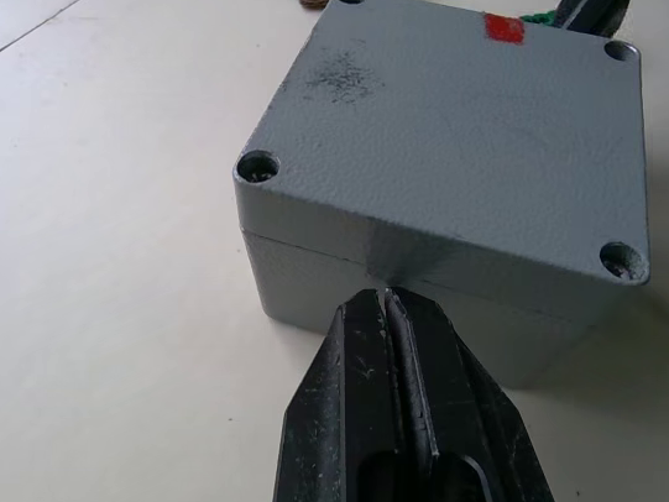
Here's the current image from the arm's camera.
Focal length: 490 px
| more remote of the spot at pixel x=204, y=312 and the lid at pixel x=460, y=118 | the spot at pixel x=204, y=312 |
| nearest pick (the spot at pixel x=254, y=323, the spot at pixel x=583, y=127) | the spot at pixel x=583, y=127 |
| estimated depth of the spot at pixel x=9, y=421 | 5 inches |
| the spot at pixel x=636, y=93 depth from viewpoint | 4 inches |
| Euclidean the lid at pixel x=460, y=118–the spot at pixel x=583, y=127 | 1 inch |
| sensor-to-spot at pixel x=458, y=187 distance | 4 inches |
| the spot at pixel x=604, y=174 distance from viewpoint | 4 inches |
